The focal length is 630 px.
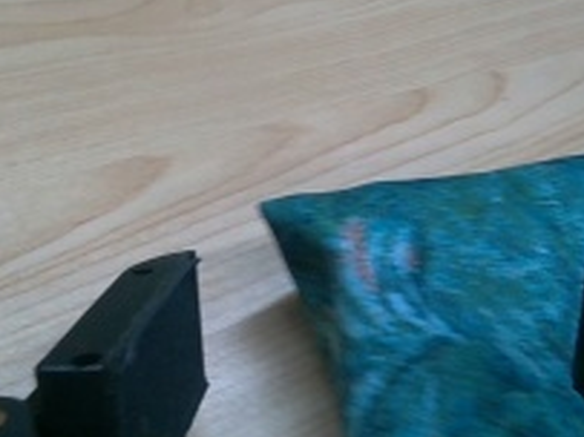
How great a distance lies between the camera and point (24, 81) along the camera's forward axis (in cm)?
16.4

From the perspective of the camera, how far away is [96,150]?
0.502 ft

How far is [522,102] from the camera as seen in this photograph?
20.0 centimetres

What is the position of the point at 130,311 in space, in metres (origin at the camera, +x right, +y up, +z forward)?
(-0.020, -0.012, 0.077)

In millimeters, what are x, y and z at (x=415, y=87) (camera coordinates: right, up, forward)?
(38, 40, 194)

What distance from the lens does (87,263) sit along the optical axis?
0.133 meters

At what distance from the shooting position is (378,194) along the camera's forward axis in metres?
0.120

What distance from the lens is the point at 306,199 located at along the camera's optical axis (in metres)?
0.105

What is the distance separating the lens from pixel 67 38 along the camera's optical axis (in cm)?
17.7

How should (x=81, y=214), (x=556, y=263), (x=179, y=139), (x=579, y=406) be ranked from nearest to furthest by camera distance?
(x=579, y=406)
(x=556, y=263)
(x=81, y=214)
(x=179, y=139)

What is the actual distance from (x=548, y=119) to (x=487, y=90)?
2.1 centimetres

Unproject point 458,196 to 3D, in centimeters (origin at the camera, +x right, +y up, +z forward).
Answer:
(3.4, 0.4, 12.6)

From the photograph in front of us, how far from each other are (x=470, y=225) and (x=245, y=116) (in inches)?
2.91

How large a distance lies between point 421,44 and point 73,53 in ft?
0.356

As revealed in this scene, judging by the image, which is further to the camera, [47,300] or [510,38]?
[510,38]

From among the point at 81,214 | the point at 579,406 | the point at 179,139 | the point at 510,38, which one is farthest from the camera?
the point at 510,38

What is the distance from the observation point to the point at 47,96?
0.162 metres

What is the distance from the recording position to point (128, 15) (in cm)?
18.8

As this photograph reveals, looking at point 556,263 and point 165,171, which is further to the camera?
point 165,171

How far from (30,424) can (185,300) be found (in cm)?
2.9

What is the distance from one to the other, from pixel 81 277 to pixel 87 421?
6.8 cm

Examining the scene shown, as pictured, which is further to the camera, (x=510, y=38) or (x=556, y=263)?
(x=510, y=38)

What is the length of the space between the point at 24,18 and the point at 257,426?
131 mm
